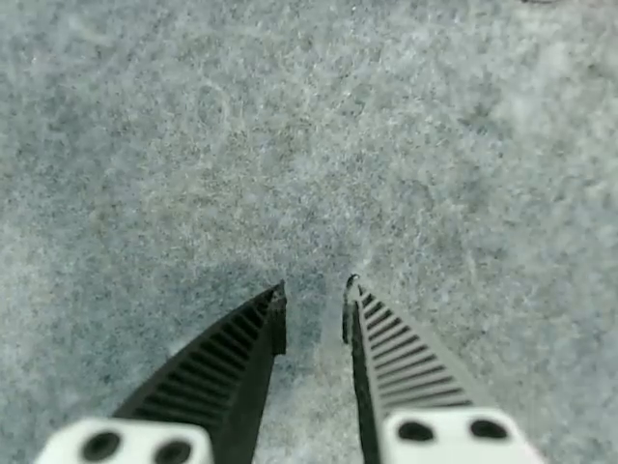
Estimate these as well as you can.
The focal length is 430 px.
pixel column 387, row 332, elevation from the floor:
3.2 centimetres
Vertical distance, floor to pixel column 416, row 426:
6.0 centimetres
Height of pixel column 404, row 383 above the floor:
4.9 centimetres
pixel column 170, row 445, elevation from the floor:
7.1 centimetres
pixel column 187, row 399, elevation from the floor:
5.7 centimetres
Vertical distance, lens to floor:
13.4 centimetres
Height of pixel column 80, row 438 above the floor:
7.4 centimetres
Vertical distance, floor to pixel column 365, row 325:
3.0 centimetres
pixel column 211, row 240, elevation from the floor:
0.0 centimetres
